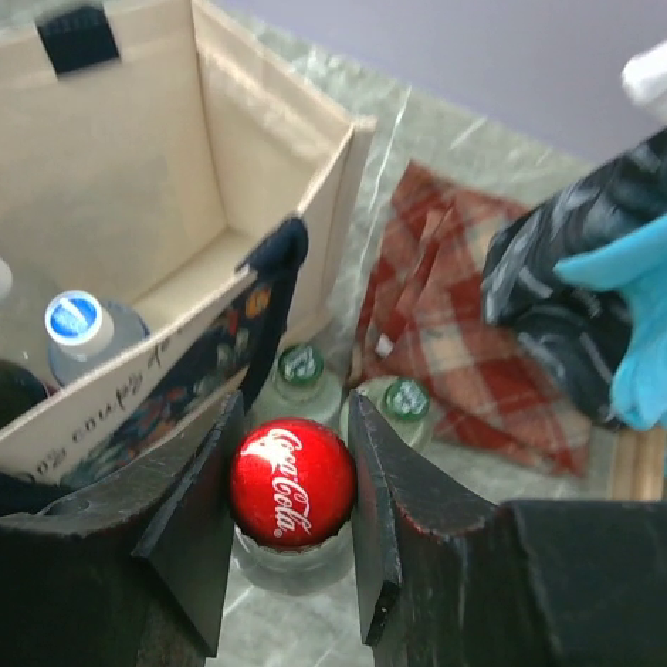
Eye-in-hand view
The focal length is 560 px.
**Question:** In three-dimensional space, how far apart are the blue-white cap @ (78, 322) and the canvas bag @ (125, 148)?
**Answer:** Around 147 mm.

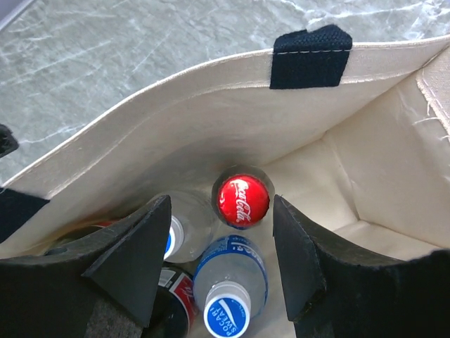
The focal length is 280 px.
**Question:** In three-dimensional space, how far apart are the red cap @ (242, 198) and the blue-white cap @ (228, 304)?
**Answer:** Around 78 mm.

